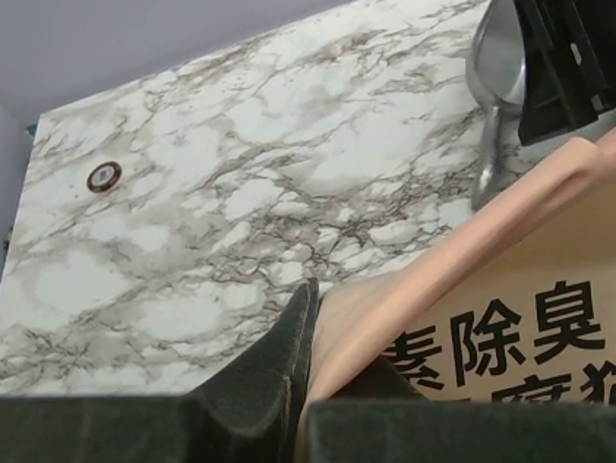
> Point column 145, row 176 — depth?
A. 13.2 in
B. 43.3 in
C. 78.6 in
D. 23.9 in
D
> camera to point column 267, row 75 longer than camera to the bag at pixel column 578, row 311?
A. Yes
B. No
A
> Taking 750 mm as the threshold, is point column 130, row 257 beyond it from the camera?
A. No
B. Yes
A
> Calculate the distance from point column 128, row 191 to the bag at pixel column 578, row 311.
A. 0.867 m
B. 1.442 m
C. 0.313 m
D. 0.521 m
D
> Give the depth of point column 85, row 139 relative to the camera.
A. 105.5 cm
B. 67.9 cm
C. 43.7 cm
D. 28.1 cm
B
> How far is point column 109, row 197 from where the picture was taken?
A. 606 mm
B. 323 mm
A
